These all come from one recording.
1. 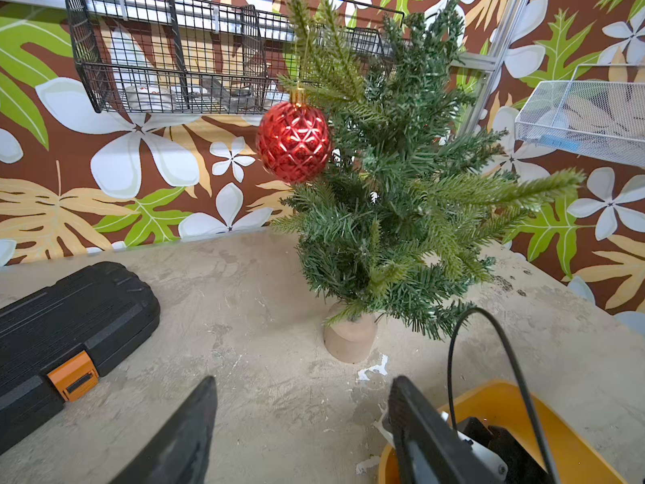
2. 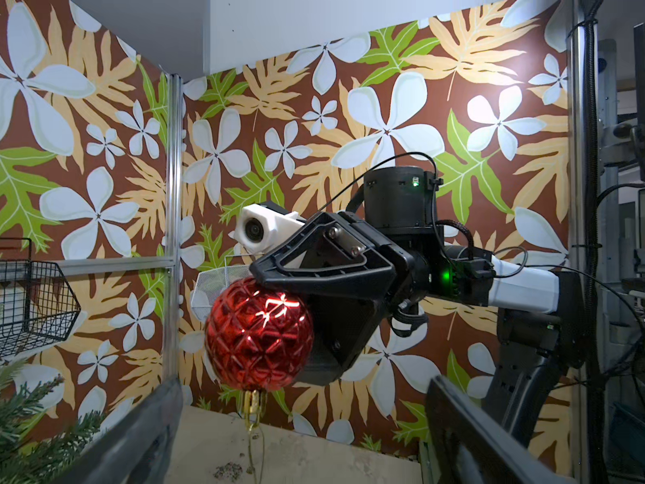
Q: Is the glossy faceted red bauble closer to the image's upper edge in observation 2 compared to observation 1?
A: no
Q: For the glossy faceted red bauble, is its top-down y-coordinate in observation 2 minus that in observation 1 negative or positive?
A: positive
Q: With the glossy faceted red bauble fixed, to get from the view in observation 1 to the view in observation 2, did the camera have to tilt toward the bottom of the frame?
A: no
